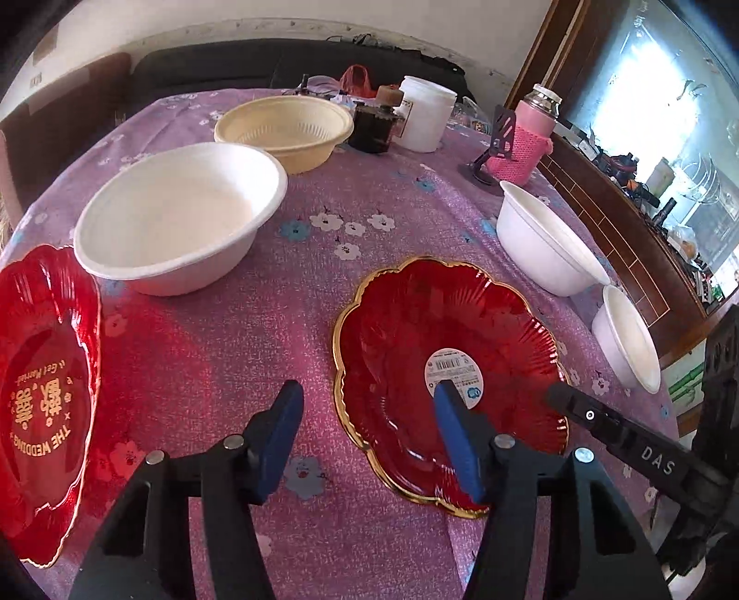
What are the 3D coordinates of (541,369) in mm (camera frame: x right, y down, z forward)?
(121, 41, 170)

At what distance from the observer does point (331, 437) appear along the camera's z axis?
13.5 cm

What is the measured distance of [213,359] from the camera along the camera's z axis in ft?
0.462

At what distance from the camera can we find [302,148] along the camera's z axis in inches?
8.26

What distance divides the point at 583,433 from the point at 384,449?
0.598ft

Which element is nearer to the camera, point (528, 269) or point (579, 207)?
point (528, 269)

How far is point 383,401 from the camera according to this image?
14.6 centimetres

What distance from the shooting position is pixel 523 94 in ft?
3.517

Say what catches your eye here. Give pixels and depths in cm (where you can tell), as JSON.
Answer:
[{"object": "small red plate", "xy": [444, 351], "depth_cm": 18.1}, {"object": "shallow white dish", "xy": [628, 337]}, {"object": "purple flowered tablecloth", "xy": [324, 259], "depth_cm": 20.2}, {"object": "big white bowl", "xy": [180, 217], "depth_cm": 18.2}, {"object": "cream bowl", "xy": [284, 127], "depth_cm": 28.0}, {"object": "dark jar", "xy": [374, 125], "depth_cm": 29.8}]

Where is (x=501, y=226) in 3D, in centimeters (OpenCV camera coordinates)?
(12.7, -8.1, 24.3)

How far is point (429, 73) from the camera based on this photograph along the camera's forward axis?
1.021 meters

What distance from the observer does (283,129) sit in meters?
0.281

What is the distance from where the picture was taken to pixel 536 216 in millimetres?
281

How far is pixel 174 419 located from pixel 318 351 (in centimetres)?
9.3

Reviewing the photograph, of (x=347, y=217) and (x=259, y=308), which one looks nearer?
(x=259, y=308)

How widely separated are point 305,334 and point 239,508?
123mm

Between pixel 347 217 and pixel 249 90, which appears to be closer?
pixel 347 217

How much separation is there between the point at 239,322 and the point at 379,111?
1.013 ft
